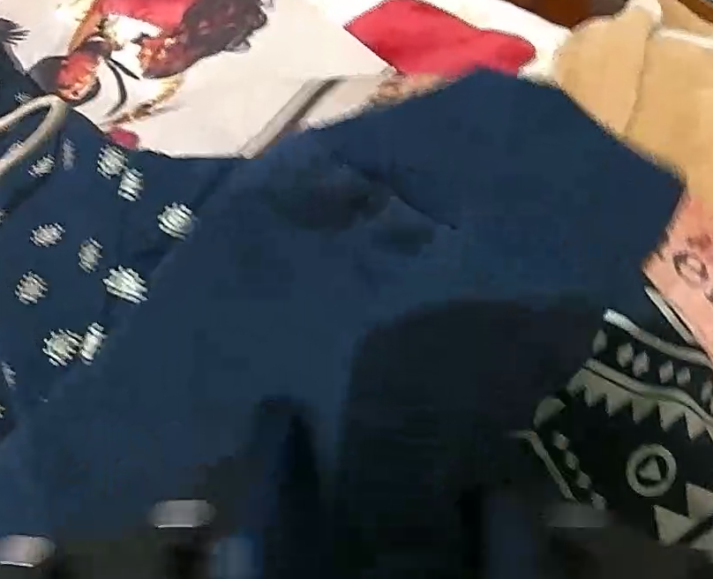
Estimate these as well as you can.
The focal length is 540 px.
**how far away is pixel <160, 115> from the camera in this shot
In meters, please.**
0.209

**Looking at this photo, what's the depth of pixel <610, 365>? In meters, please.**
0.126

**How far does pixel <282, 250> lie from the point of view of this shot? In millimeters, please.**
134

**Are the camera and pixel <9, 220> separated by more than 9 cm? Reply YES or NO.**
YES.

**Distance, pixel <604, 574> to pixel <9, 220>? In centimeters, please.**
19.3

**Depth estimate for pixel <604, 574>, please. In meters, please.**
0.060

